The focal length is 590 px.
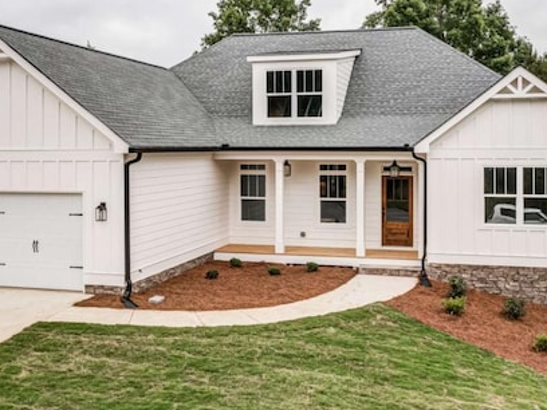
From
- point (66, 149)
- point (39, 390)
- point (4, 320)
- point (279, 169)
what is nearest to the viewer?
point (39, 390)

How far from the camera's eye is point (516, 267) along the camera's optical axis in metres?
14.0

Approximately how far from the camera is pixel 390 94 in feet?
57.1

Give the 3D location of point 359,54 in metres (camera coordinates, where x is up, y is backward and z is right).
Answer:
(4.87, -19.04, 2.78)

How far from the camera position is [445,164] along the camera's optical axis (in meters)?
14.2

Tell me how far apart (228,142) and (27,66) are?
605 centimetres

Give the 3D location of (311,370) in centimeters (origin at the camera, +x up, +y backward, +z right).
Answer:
(-234, -843, 54)

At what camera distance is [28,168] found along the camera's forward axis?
12.6 m

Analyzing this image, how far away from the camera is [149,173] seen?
13.1 meters

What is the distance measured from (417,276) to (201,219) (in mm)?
5786

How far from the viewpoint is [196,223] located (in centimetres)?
1561

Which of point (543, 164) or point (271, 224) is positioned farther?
point (271, 224)

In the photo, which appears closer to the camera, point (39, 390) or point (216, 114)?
point (39, 390)

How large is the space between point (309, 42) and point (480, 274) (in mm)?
10338

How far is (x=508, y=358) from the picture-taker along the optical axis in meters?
10.0

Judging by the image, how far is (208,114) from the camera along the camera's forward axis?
18.3m

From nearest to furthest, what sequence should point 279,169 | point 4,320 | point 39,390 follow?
point 39,390 < point 4,320 < point 279,169

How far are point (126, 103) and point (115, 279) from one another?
441cm

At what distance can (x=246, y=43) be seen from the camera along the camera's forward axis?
21.3 m

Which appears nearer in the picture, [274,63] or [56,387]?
[56,387]

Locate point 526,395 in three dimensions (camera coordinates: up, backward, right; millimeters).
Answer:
(-2639, -8382, 3489)

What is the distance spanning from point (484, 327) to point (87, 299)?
7.86 m

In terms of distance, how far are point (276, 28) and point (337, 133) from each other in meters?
22.7
